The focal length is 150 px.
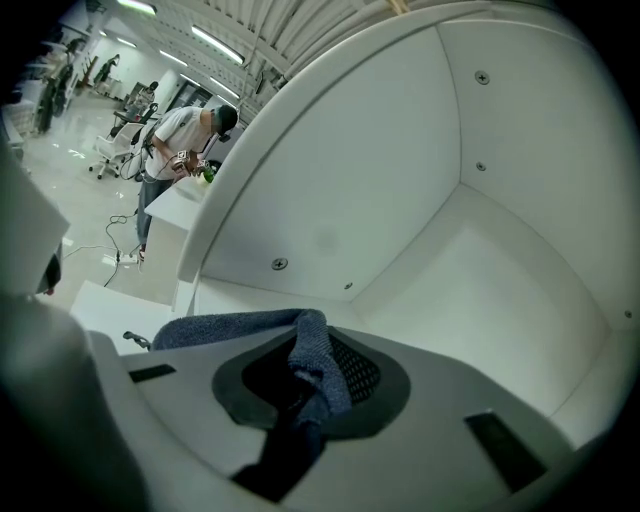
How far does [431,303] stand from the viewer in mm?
188

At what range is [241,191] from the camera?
8.1 centimetres

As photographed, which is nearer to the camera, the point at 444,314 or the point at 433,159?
the point at 433,159

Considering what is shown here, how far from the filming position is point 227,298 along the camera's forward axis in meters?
0.109

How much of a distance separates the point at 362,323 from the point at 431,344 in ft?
0.380

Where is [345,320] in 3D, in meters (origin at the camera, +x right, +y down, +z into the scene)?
(0.042, 0.104, 0.217)

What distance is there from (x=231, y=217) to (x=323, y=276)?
0.120 metres

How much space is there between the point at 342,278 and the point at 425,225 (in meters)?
0.171

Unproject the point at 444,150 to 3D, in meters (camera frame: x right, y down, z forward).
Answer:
(0.153, -0.124, 0.130)

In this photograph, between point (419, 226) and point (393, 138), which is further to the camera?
point (419, 226)

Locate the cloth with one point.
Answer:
(241, 324)

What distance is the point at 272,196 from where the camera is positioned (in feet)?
0.302

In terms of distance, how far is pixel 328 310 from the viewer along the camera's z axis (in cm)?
20.6

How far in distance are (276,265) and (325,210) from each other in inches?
2.51

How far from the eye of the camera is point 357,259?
0.614 feet

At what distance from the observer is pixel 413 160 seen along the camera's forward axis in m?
0.122

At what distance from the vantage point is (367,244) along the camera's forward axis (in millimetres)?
176

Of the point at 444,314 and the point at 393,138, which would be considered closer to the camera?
the point at 393,138
